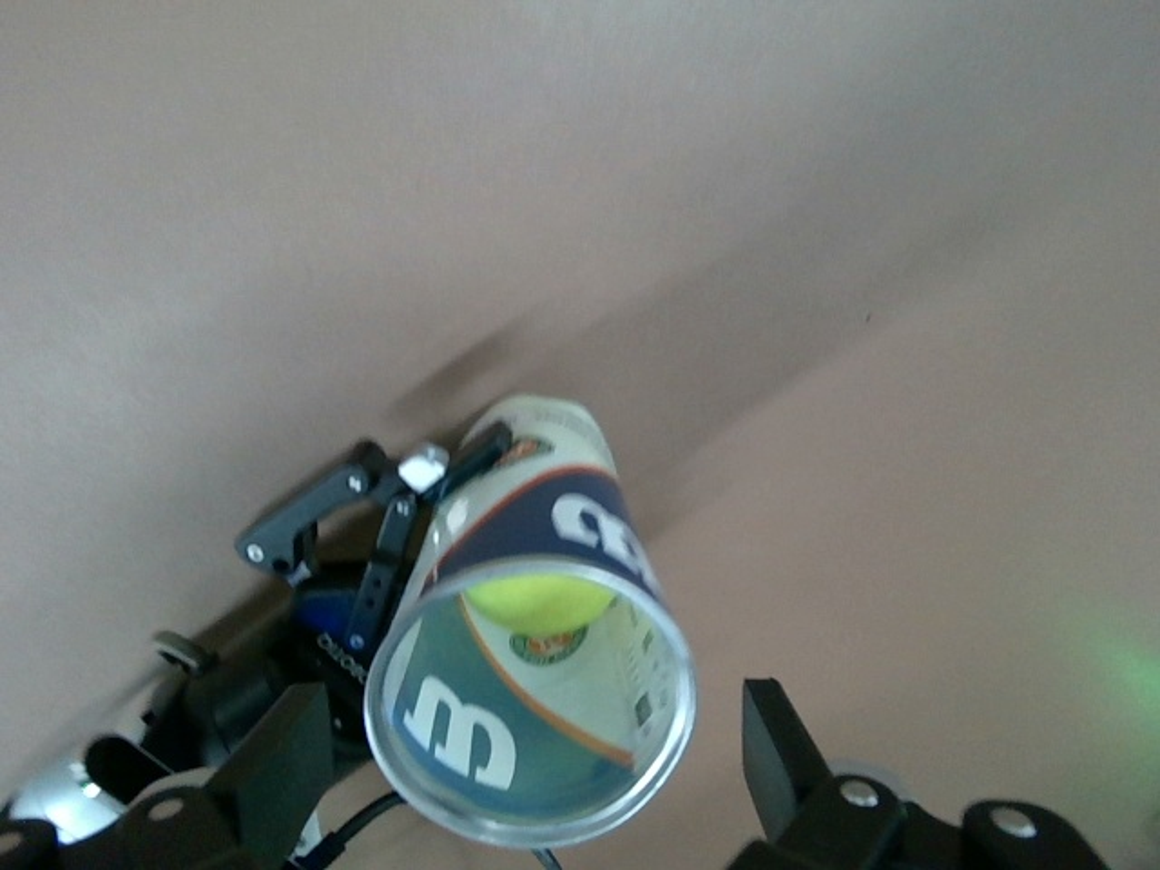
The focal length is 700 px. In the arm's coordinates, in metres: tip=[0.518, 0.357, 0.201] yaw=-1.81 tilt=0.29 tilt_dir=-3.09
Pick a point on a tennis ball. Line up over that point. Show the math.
Tennis ball: at (537, 599)
Going straight down, the gripper lands at: (532, 582)
Error right in the picture ≈ 0.001 m
Error up in the picture ≈ -0.006 m
Picture right, in the arm's axes = (cos(yaw), sin(yaw)) = (cos(-1.81), sin(-1.81)) = (-0.237, -0.972)
Picture up, in the arm's axes = (-sin(yaw), cos(yaw)) = (0.972, -0.237)
Move = error right × picture right + error up × picture up = 0.001 × (-0.237, -0.972) + (-0.006) × (0.972, -0.237) = (-0.006, 0.000) m
New position = tip + move = (0.518, 0.357) + (-0.006, 0.000) = (0.512, 0.357) m
Length of the move = √((-0.006)² + 0.000²) = 0.006 m
Lined up before the move (within 0.02 m)? 0.006 < 0.02, so yes
